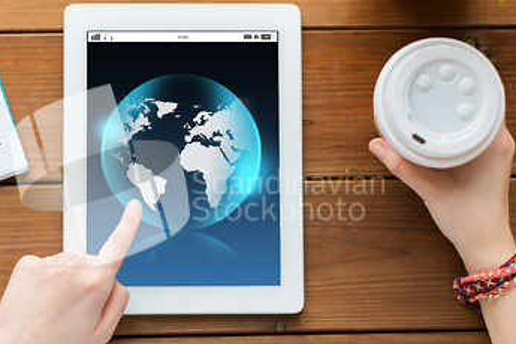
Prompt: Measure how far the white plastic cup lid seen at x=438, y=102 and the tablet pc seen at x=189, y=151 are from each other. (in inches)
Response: 7.2

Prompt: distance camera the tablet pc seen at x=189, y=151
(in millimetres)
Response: 449

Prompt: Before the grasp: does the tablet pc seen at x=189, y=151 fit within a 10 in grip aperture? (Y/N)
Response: Y

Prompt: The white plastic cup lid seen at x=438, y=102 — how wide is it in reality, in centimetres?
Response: 8.9

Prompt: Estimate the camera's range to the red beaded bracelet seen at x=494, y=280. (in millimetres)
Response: 425

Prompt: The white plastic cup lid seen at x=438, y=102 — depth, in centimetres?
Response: 39.5

